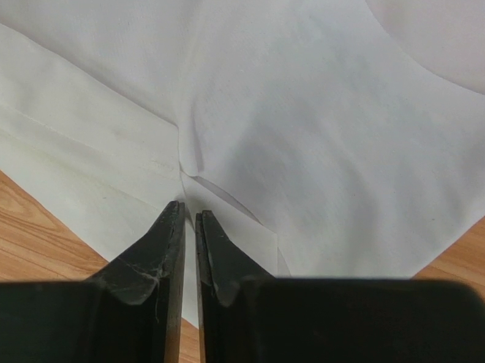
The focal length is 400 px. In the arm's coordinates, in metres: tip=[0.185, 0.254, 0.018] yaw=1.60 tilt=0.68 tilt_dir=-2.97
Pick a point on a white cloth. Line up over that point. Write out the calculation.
White cloth: at (151, 79)
Spot straight below the gripper: (192, 212)
Gap right in the picture ≈ -0.015 m
Gap up in the picture ≈ 0.051 m
Picture right, in the arm's axes = (cos(yaw), sin(yaw)) = (cos(1.60), sin(1.60)) = (-0.029, 1.000)
Picture up, in the arm's axes = (-sin(yaw), cos(yaw)) = (-1.000, -0.029)
Move = gap right * picture right + gap up * picture up = -0.015 * (-0.029, 1.000) + 0.051 * (-1.000, -0.029) = (-0.051, -0.016) m
Target = tip + move = (0.185, 0.254) + (-0.051, -0.016) = (0.134, 0.238) m
Distance to move = sqrt((-0.051)^2 + (-0.016)^2) = 0.053 m
Lined up before moving (within 0.02 m)? 0.053 >= 0.02, so no
